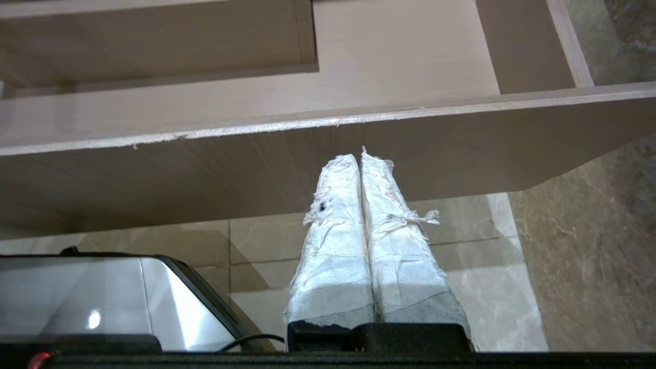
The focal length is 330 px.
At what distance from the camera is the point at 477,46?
1.486ft

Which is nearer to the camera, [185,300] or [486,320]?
[185,300]

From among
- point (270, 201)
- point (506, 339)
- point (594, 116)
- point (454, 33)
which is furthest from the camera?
point (506, 339)

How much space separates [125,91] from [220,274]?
348 millimetres

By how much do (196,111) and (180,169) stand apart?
21.2cm

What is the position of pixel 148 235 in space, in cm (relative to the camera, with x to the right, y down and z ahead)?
(-35.1, 9.4, 62.9)

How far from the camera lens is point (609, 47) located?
39.4 cm

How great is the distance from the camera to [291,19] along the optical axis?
0.373 metres

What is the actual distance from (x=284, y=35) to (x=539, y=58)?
292 mm

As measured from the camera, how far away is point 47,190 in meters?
0.260

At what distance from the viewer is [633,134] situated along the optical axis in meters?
0.270

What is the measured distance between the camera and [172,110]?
1.412 ft

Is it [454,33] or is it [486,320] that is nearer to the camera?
[454,33]

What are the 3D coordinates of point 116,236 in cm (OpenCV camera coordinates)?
(-41.4, 9.6, 62.7)

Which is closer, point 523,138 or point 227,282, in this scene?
point 523,138

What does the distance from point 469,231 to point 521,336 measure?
203 mm

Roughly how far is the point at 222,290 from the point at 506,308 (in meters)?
0.523

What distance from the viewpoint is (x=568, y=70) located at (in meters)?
0.315

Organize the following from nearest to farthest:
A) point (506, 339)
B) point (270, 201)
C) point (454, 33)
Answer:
1. point (270, 201)
2. point (454, 33)
3. point (506, 339)

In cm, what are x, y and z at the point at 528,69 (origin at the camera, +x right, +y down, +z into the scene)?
(23.0, -13.6, 37.3)

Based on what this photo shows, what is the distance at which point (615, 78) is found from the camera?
389 millimetres

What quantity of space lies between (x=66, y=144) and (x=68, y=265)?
26.1cm

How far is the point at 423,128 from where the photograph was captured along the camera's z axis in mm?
223
